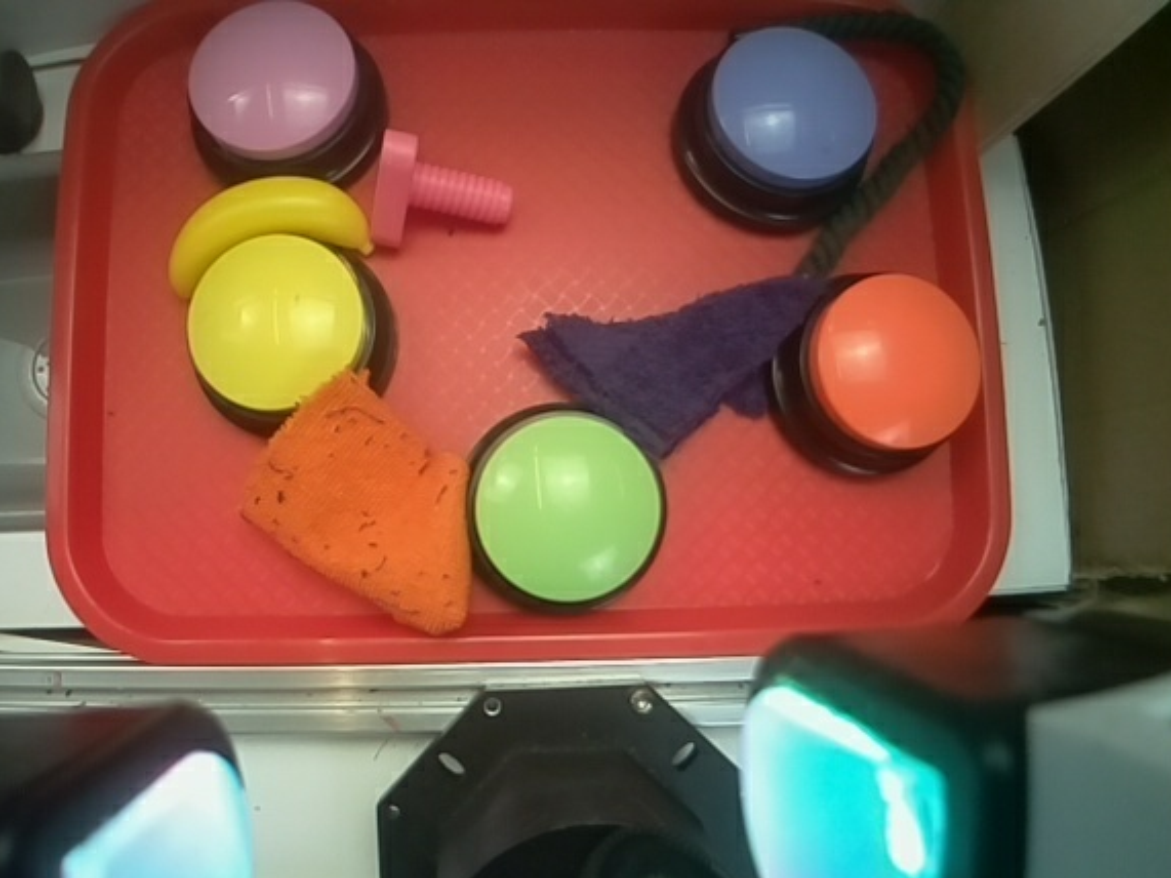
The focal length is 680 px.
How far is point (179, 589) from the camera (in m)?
0.285
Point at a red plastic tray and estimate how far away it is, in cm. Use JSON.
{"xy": [546, 97], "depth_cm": 30.1}
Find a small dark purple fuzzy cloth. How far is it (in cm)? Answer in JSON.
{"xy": [655, 374], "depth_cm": 27.5}
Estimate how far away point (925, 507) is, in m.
0.293
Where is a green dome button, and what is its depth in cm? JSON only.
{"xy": [569, 511], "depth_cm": 25.7}
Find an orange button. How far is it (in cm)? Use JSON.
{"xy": [893, 347], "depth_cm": 25.9}
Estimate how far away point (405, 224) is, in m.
0.279
